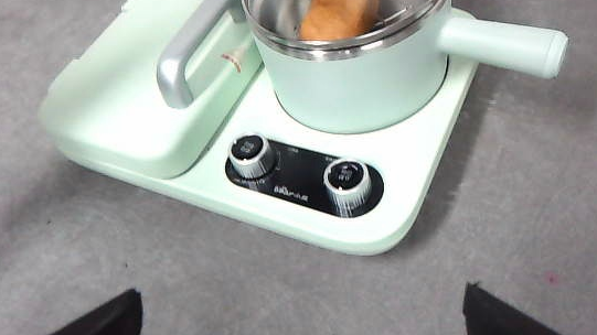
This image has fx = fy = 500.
To center the orange-brown potato @ x=338, y=3 on the gripper's axis, what sideways and vertical motion is required? Answer: 26 millimeters right; 64 millimeters up
To center the pot @ x=360, y=87 on the gripper's axis, what sideways and vertical motion is required? Answer: 41 millimeters right; 8 millimeters up
Along the tool's pointing axis, how far past the tip is the orange-brown potato @ x=338, y=3? Answer: about 290 millimeters
